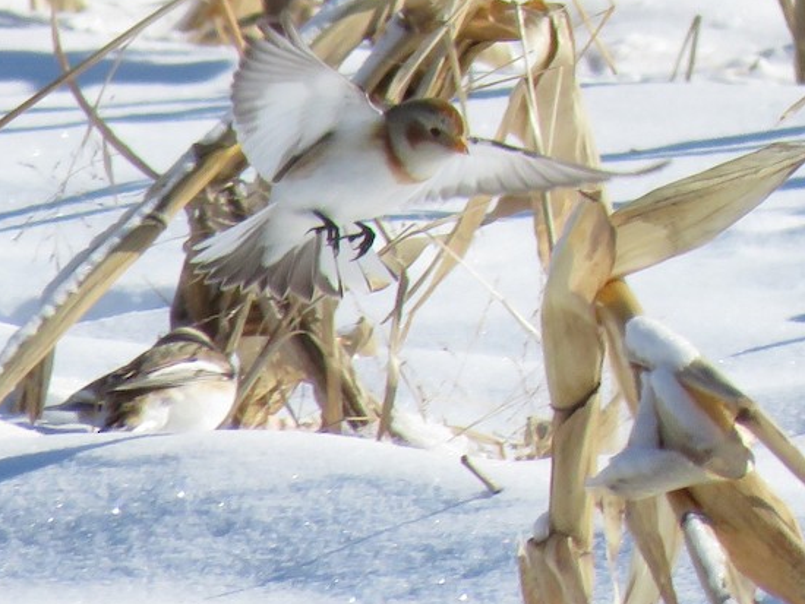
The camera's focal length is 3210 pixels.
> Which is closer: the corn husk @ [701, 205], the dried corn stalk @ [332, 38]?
Going with the corn husk.
